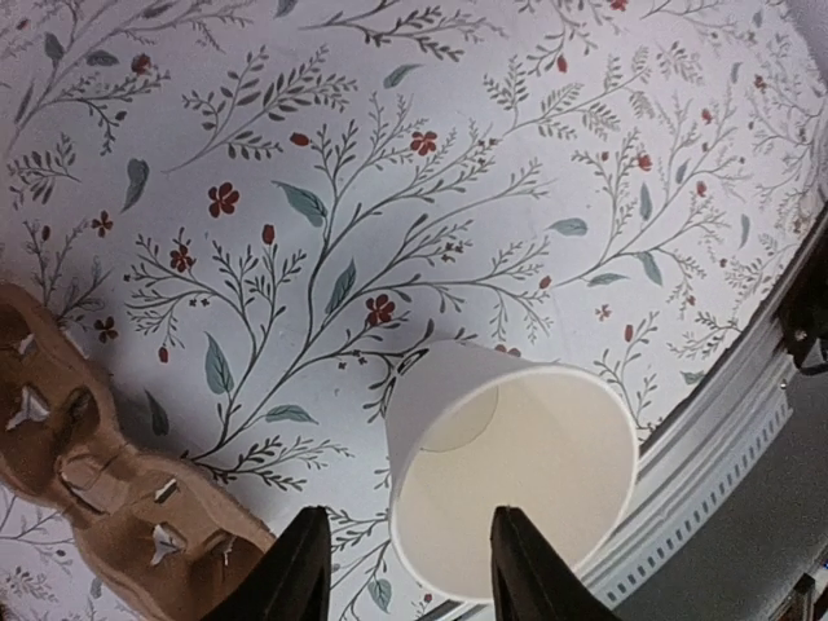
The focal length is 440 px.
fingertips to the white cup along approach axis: 11.5 centimetres
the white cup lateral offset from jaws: Right: 4.2 centimetres
